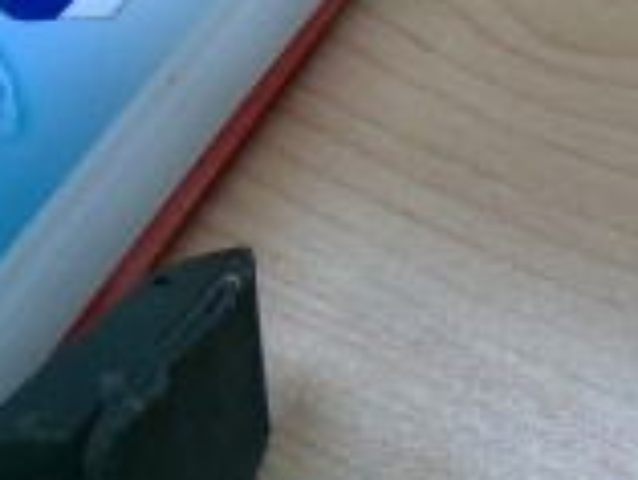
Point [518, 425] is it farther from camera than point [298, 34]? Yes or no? no
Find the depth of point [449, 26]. 5.3 in
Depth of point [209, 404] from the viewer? 3.2 in
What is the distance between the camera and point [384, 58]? 5.3 in
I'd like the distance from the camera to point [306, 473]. 4.2 in
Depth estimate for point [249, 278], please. 3.6 in
